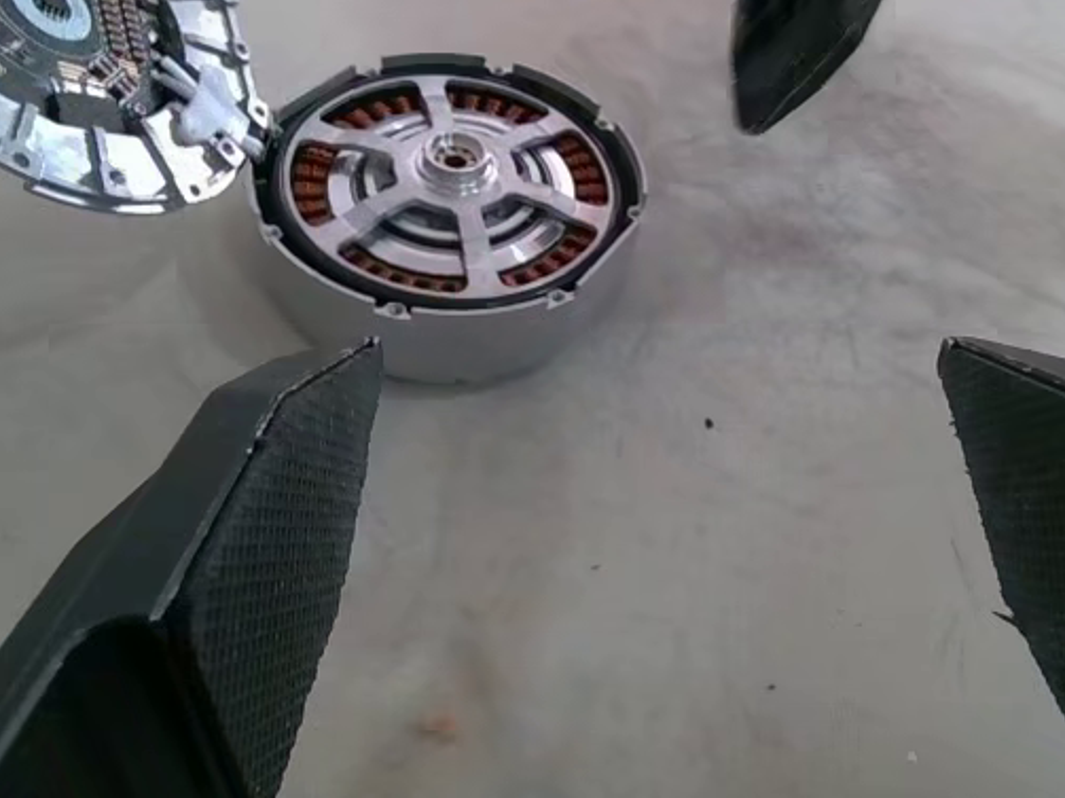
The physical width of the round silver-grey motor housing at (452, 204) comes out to 0.092 m.
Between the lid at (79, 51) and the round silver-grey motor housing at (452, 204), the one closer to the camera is the lid.
